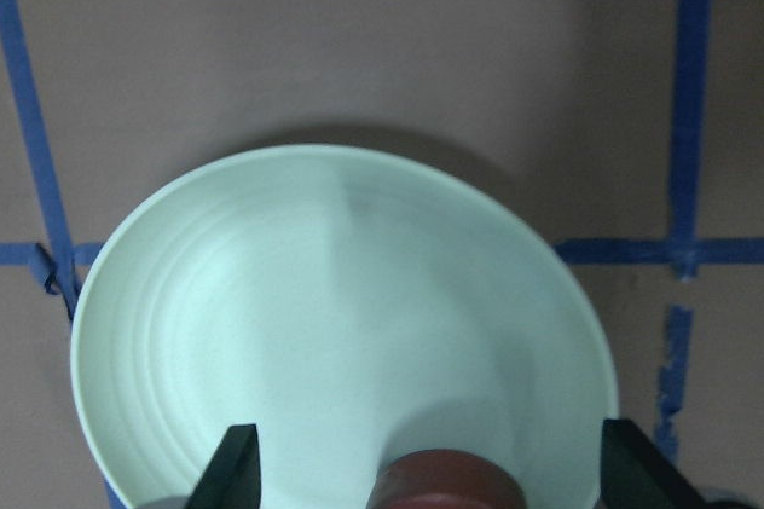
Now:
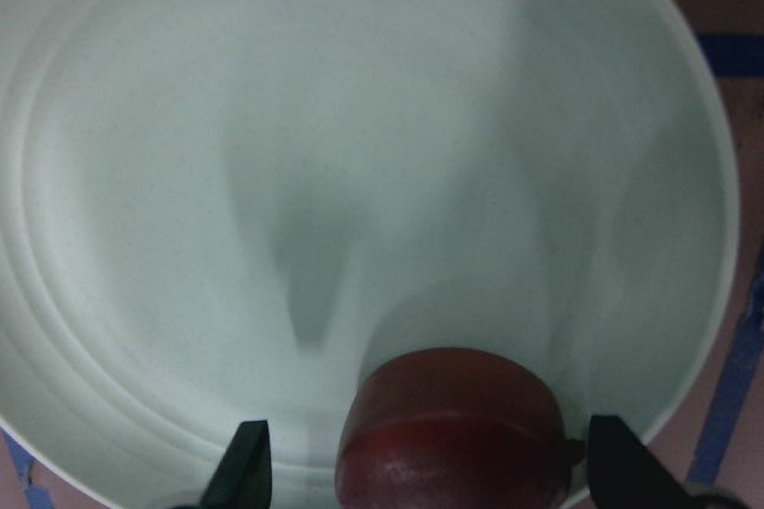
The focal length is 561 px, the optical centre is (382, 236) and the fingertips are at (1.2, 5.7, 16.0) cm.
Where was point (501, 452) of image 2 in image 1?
out of view
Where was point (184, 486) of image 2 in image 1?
out of view
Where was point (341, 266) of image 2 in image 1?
[363, 389]
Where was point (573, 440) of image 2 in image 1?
out of view
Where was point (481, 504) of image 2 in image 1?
out of view
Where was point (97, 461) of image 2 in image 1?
out of view
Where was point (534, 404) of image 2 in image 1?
[503, 493]
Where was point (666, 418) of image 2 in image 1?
out of view
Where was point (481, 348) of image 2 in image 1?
[465, 450]
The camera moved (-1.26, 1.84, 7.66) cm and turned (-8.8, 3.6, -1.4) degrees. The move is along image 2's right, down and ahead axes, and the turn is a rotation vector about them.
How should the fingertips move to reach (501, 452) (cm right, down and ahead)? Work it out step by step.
Same point in image 1: out of view, so can't triangulate
Depth by eye ≈ 14.2 cm
Right of the camera = (x − centre x) × depth ÷ focal length = (501 − 382) × 14.2 ÷ 561 = 3.0 cm
Down from the camera = (y − centre y) × depth ÷ focal length = (452 − 236) × 14.2 ÷ 561 = 5.5 cm
From the fingertips = (right, down, depth) − fingertips = (3.0, 5.5, 14.2) − (1.2, 5.7, 16.0) = (1.8, -0.2, -1.8) cm
Is that point where the fingertips would close? yes
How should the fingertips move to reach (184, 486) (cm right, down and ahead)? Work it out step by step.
Same point in image 1: out of view, so can't triangulate
Depth by eye ≈ 17.6 cm
Right of the camera = (x − centre x) × depth ÷ focal length = (184 − 382) × 17.6 ÷ 561 = -6.2 cm
Down from the camera = (y − centre y) × depth ÷ focal length = (486 − 236) × 17.6 ÷ 561 = 7.8 cm
From the fingertips = (right, down, depth) − fingertips = (-6.2, 7.8, 17.6) − (1.2, 5.7, 16.0) = (-7.4, 2.1, 1.6) cm
Is that point where the fingertips would close? no
